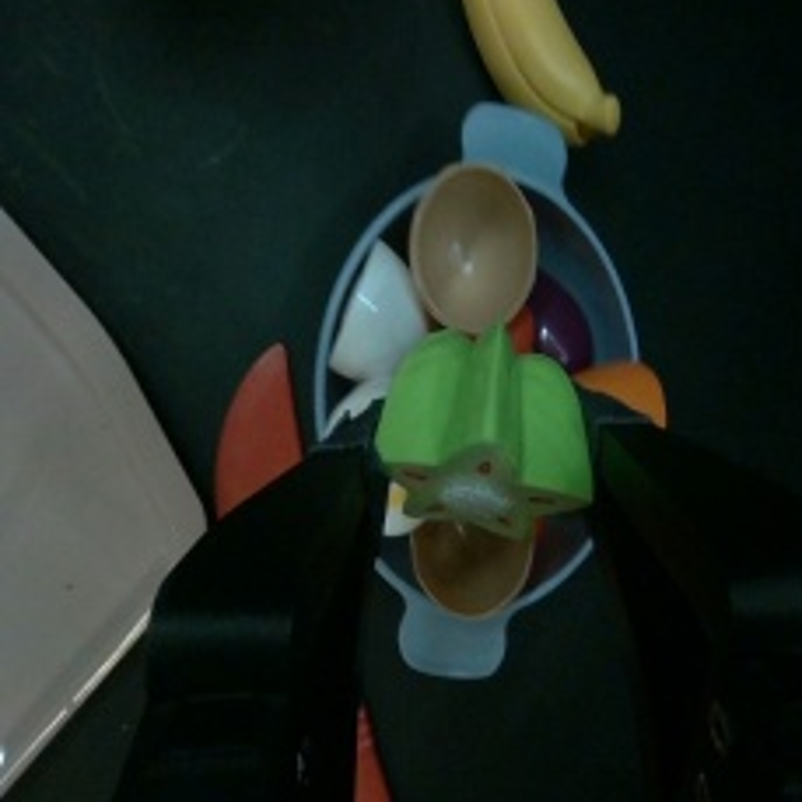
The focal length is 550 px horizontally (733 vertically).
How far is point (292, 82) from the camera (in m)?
0.317
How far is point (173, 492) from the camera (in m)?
0.282
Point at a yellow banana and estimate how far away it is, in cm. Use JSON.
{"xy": [530, 19], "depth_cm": 31.2}
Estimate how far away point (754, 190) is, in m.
0.376
